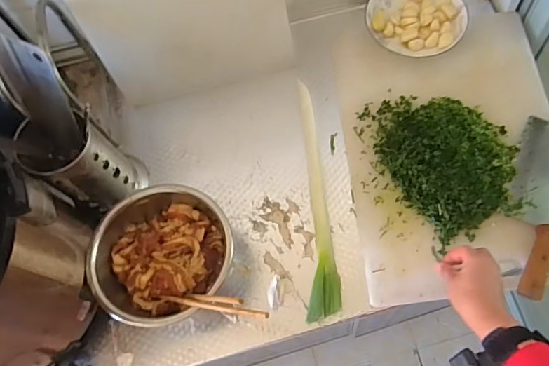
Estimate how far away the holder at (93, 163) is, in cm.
66.1
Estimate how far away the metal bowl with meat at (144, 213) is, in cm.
64.9
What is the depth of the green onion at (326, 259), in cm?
71.6
